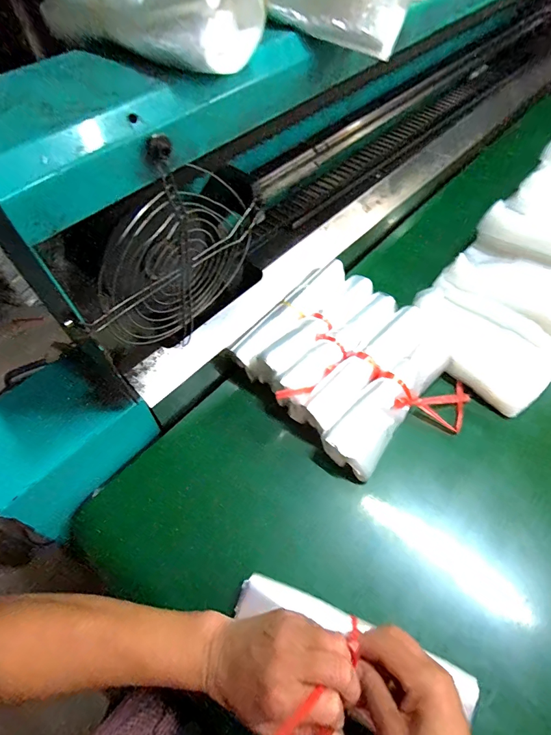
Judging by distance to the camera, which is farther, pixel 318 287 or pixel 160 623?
pixel 318 287

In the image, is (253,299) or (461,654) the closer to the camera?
(461,654)

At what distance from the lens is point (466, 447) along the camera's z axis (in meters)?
0.453

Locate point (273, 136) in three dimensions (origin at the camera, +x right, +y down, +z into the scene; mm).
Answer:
(-2, -221, 363)

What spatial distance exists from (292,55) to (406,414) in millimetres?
373

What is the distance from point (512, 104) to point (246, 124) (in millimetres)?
814

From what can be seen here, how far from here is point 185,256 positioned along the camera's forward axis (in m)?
0.341

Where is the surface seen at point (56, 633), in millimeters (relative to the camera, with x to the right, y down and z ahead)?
(-168, 205, 293)

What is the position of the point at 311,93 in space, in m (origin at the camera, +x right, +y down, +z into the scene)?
(0.033, -0.251, 0.348)

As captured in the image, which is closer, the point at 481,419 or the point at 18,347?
the point at 481,419

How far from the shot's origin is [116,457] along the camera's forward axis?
0.447 metres

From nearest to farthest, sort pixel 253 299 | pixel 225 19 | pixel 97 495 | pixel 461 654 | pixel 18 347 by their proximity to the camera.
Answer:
pixel 225 19, pixel 461 654, pixel 97 495, pixel 253 299, pixel 18 347

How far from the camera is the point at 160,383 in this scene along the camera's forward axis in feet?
1.484

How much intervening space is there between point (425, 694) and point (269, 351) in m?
0.342

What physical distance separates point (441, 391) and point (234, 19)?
0.424 metres

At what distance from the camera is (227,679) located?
288 millimetres

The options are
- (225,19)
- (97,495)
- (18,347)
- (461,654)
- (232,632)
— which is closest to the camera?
(225,19)

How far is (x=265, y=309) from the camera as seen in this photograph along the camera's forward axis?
0.509m

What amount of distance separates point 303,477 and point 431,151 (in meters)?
0.620

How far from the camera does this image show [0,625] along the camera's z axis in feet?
0.921

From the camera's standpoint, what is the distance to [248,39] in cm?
26.3

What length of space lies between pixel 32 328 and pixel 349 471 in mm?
1461

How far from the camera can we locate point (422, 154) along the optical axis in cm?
66.9
